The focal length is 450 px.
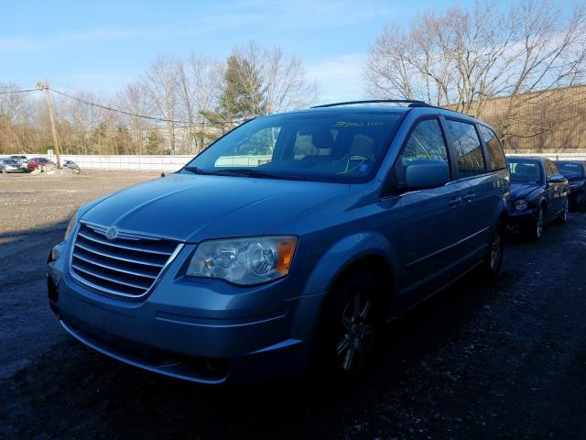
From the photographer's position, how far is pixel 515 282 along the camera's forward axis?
17.9 ft

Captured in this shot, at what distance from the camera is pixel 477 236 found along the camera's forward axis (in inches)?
179

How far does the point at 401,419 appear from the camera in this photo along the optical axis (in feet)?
8.38

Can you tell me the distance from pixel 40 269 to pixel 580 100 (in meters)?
39.6

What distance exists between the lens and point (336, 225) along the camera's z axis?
2.53m

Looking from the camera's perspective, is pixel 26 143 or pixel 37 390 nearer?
pixel 37 390

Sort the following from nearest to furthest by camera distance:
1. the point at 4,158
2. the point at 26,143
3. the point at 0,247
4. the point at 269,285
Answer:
1. the point at 269,285
2. the point at 0,247
3. the point at 4,158
4. the point at 26,143

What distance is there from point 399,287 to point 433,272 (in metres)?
0.62

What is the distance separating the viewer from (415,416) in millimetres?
2586

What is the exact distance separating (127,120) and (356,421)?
6905 cm

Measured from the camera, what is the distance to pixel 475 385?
2967 millimetres

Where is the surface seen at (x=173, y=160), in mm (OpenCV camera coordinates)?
(-13035, -6443, 48812)

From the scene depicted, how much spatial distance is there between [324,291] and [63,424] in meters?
1.61

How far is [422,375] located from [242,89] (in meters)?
50.8

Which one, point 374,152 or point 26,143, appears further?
point 26,143

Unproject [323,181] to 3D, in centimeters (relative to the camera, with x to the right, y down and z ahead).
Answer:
(20, -26, 298)

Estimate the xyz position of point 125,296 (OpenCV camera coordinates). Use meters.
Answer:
(-0.85, 0.39, 2.28)

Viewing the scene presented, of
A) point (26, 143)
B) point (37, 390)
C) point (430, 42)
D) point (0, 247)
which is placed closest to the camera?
point (37, 390)

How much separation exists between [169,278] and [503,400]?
85.5 inches

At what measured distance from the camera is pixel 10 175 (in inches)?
1454

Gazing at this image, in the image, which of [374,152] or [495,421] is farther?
[374,152]

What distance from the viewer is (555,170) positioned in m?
10.6

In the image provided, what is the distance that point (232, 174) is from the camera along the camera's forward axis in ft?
11.1
